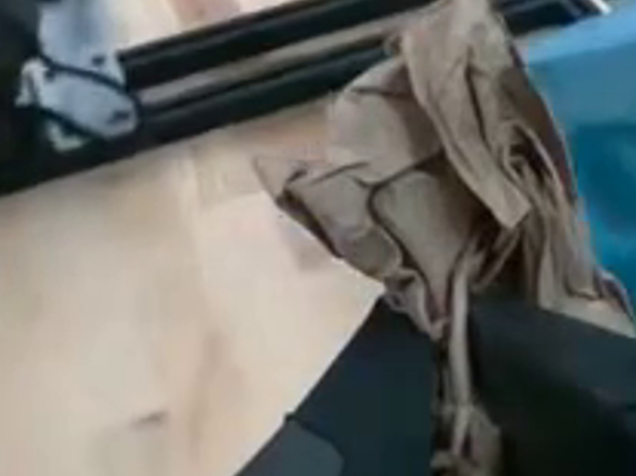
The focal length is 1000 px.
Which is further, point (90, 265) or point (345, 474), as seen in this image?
point (90, 265)

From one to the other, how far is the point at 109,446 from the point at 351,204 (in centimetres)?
39.9

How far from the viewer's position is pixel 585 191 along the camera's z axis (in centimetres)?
29.0

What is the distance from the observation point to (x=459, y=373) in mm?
88

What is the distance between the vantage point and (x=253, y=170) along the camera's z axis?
58.6 centimetres

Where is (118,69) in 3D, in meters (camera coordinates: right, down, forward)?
(-0.123, -0.105, 0.610)

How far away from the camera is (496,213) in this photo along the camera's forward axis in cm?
10.2

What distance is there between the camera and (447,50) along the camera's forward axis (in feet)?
0.362

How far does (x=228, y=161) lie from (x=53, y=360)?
159mm

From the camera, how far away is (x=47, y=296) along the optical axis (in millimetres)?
538

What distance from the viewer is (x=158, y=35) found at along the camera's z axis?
664mm

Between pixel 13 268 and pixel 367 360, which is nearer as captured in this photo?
pixel 367 360

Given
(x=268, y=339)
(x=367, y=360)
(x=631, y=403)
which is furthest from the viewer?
(x=268, y=339)

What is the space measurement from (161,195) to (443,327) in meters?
0.497

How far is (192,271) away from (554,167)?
0.445m

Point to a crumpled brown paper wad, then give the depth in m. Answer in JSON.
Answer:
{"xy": [431, 185], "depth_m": 0.107}

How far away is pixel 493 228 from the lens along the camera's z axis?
0.105m

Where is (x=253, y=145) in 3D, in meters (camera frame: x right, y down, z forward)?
(-0.039, -0.056, 0.600)
